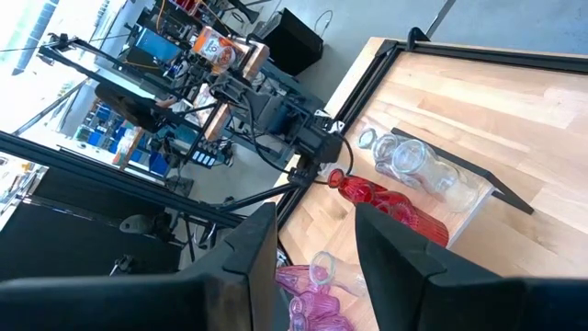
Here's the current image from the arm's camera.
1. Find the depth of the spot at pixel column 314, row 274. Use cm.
The depth of the spot at pixel column 314, row 274 is 42.0 centimeters.
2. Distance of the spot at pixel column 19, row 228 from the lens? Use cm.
The camera is separated from the spot at pixel column 19, row 228 by 211.3 centimeters.
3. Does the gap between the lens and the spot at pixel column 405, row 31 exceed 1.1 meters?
yes
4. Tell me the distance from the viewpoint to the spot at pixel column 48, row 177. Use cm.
Looking through the camera, the spot at pixel column 48, row 177 is about 245.5 centimeters away.
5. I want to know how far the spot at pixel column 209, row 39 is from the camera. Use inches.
The camera is separated from the spot at pixel column 209, row 39 by 82.7 inches.
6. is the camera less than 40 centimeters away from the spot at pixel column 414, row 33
no
